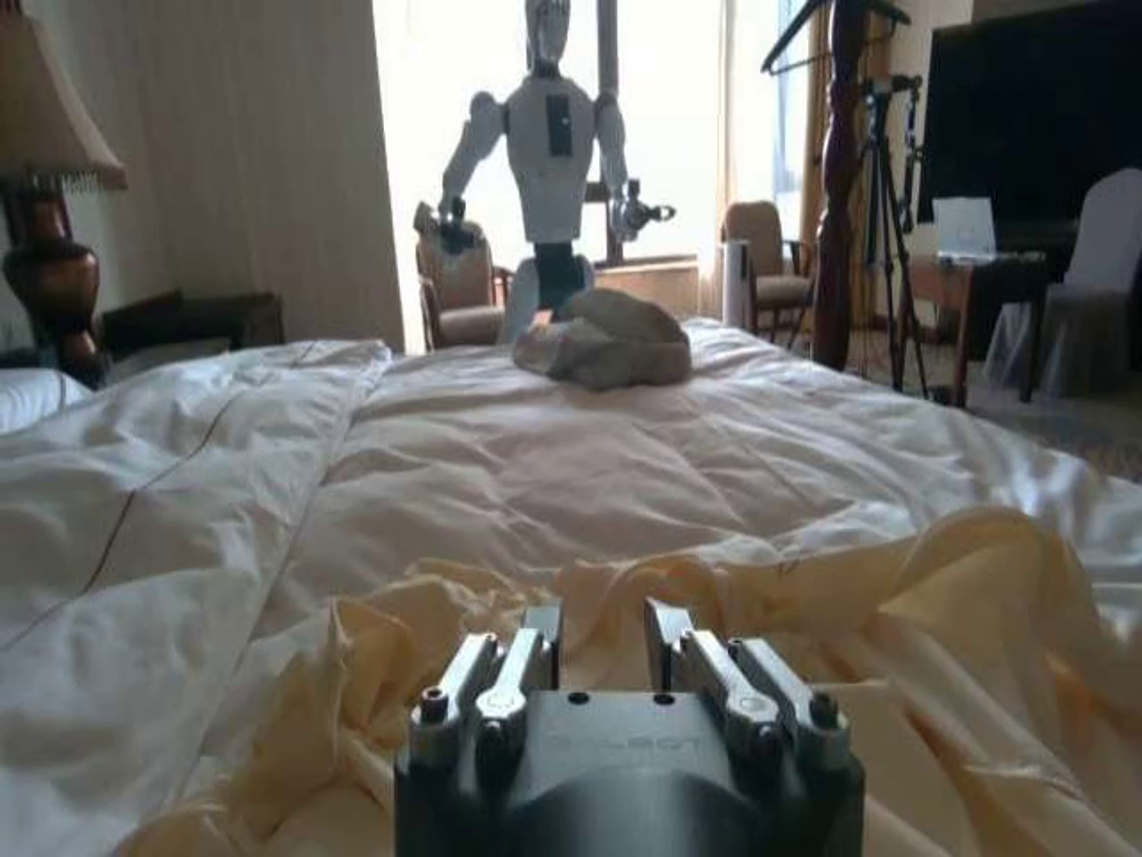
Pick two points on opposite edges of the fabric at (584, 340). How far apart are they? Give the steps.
Actual size ≈ 44.5 cm
Endpoints: (520, 340), (687, 340)
Size in pixels = 687 − 520 = 167 px
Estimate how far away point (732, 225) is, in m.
4.418
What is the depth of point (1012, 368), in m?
3.449
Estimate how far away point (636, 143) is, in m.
4.652
